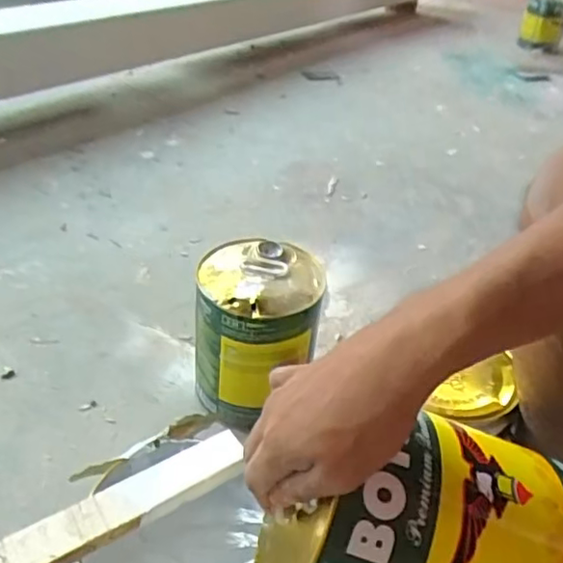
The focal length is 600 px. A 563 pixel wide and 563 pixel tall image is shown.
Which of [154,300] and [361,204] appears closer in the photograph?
[154,300]

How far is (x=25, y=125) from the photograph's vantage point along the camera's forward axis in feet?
5.247

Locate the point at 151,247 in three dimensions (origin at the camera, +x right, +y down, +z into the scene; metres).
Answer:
(-0.251, -0.066, 1.166)

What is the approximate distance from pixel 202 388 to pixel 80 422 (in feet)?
0.556

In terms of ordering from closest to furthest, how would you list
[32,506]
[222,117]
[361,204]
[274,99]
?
[32,506] < [361,204] < [222,117] < [274,99]

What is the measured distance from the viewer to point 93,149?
1526 millimetres

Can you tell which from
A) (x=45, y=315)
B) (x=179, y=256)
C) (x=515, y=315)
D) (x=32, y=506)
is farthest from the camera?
(x=179, y=256)

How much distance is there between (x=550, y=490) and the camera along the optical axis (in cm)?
39.1

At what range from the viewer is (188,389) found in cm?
88.1

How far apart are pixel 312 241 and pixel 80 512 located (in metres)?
0.870

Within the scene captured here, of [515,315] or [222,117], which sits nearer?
[515,315]

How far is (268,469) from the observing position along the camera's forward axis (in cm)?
35.1

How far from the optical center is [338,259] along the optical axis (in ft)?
3.796

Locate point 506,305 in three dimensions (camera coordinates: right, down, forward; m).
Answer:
(0.119, 0.012, 0.317)

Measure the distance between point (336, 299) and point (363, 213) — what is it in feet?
1.120

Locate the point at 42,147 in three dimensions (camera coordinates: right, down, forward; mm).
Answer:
(-619, -349, 1555)

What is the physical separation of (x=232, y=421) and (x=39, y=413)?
26.5 cm

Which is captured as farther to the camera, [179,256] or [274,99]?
[274,99]

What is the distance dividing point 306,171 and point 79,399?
2.830 feet

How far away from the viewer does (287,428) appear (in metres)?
0.335

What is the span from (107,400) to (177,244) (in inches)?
16.34

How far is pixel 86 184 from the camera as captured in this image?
4.387 ft

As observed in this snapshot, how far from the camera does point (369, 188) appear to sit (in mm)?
1415
